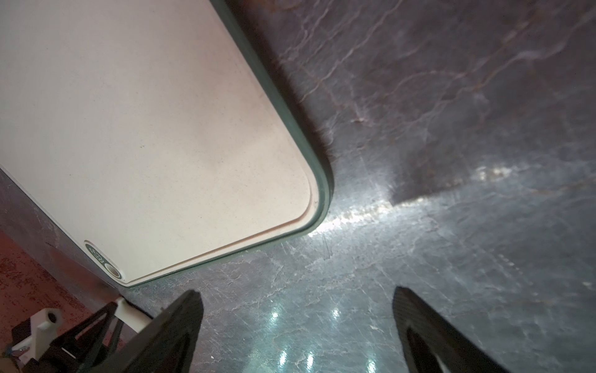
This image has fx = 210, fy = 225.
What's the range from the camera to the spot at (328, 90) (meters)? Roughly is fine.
0.10 meters
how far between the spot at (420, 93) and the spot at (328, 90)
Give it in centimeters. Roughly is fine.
4 centimeters
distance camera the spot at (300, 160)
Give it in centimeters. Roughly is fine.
12 centimeters
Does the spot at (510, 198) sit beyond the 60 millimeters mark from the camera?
yep
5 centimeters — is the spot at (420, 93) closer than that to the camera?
nope
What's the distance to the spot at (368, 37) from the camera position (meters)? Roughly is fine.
0.09 meters
